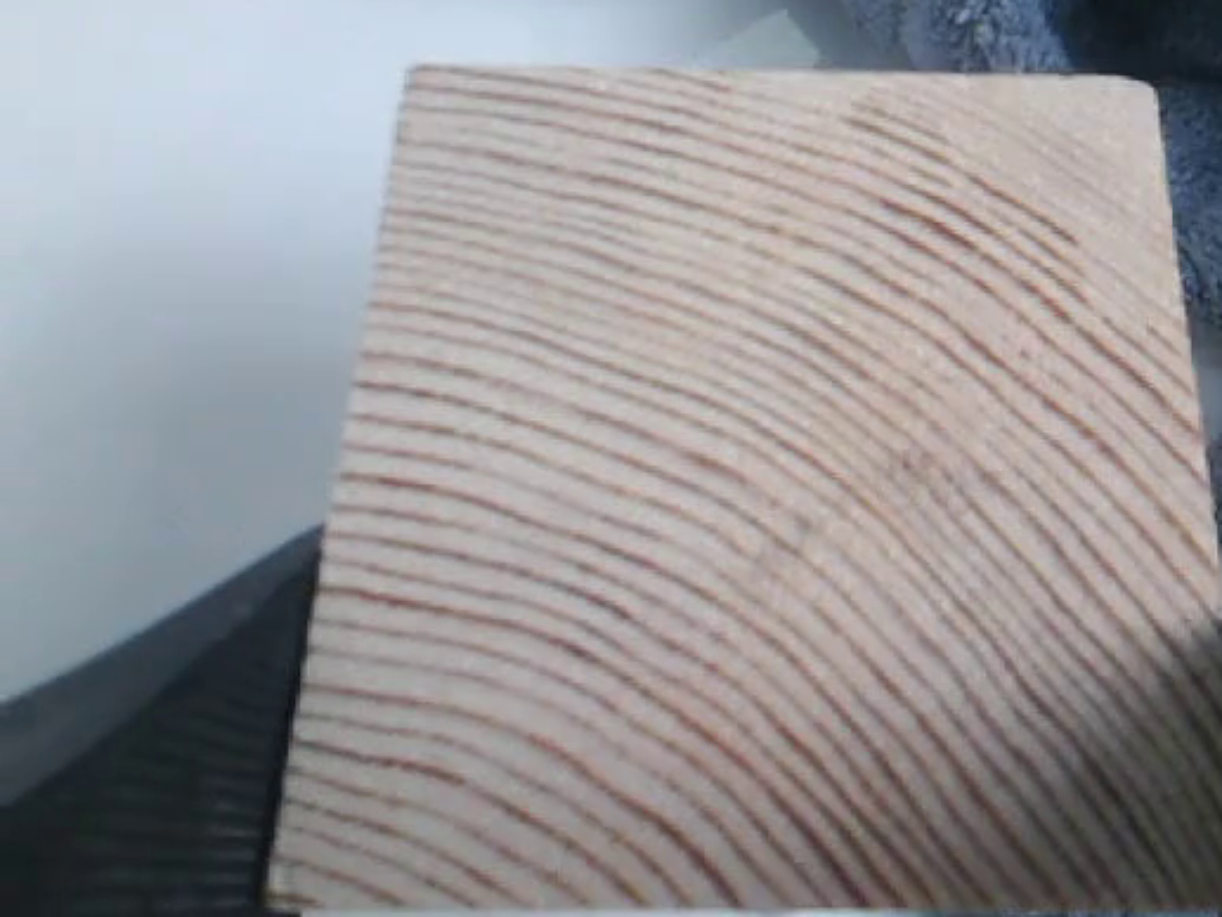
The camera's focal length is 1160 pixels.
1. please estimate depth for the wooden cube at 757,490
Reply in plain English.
That's 3.6 inches.
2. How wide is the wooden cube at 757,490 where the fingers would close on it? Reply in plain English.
Looks like 2.7 inches.
